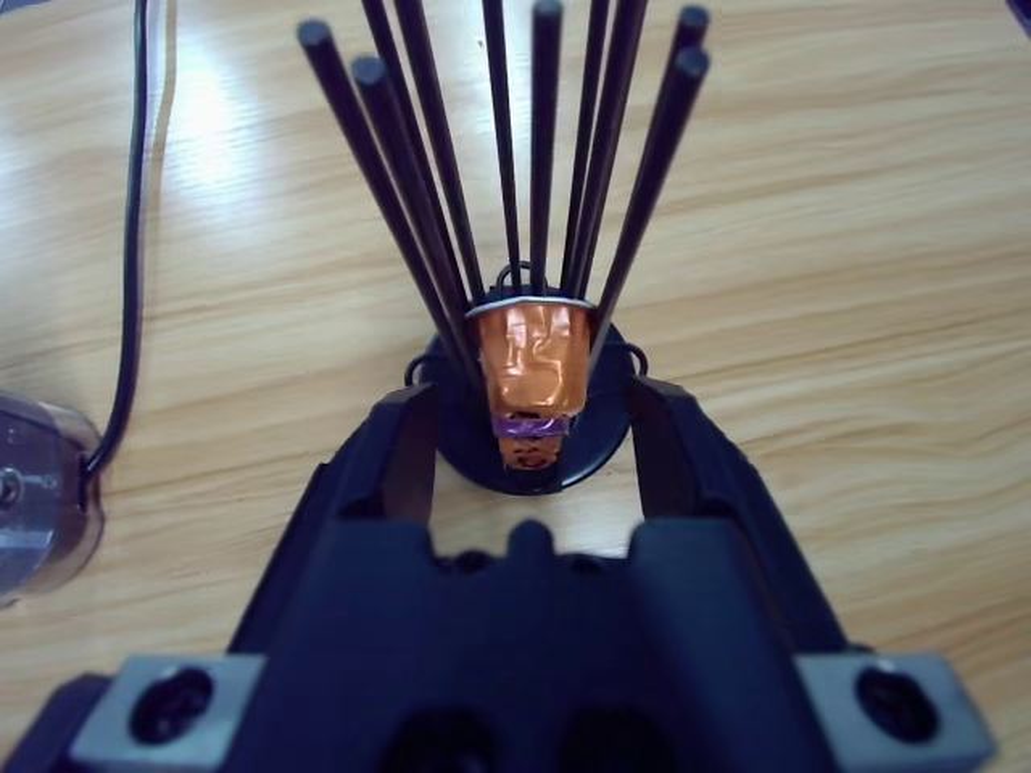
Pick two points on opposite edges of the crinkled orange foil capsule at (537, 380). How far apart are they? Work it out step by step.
Physical span: about 2.3 cm
Edge pixels: (489, 391), (586, 370)
Apparent span = sqrt((586 - 489)^2 + (391 - 370)^2) = 99 px
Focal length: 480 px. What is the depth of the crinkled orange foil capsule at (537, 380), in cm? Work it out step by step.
Distance = focal length * physical span / apparent span = 480 * 2.3 / 99 = 11.2 cm
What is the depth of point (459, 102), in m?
0.287
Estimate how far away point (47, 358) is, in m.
0.248
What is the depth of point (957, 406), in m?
0.244
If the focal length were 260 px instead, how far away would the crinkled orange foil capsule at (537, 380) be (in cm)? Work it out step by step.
Distance = focal length * physical span / apparent span = 260 * 2.3 / 99 = 6.0 cm
